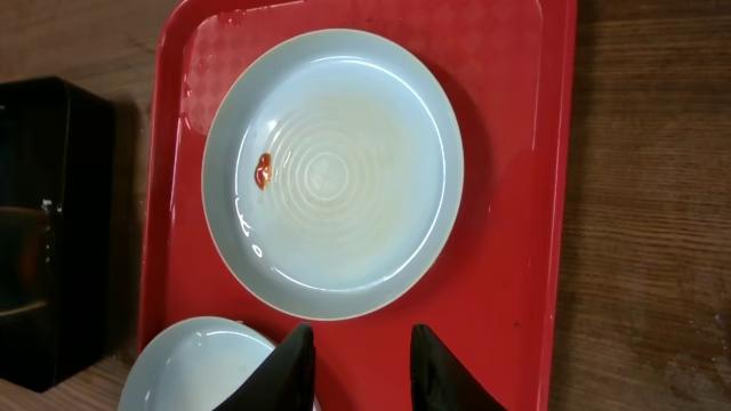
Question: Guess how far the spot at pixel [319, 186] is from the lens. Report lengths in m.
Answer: About 0.255m.

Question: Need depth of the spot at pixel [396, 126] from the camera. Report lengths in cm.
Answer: About 23.4cm.

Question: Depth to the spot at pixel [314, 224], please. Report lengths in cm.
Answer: Somewhere near 25.6cm.

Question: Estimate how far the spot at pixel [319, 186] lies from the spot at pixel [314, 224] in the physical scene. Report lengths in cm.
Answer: Roughly 2.6cm.

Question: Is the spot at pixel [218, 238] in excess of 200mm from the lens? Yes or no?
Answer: Yes

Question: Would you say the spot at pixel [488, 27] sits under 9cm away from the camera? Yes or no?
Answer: No

